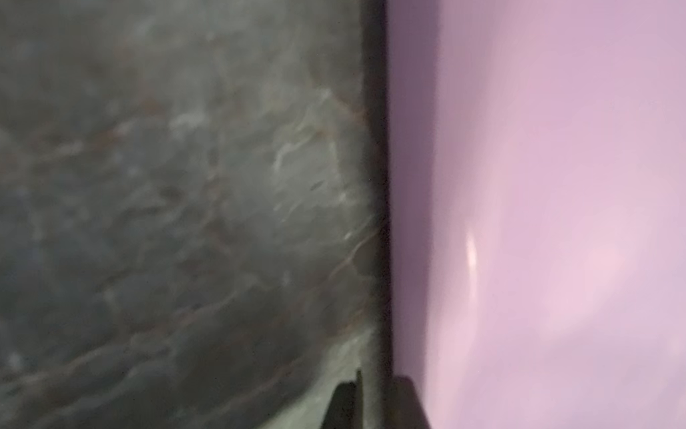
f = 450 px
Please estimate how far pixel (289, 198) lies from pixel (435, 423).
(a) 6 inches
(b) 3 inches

b

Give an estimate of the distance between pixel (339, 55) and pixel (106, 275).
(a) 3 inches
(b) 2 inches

b

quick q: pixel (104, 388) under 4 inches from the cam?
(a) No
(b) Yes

b

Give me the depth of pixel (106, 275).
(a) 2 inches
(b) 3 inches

b

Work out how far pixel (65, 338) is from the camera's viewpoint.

3 inches.

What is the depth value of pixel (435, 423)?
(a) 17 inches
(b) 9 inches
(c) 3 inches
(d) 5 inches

d

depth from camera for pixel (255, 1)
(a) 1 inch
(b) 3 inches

b

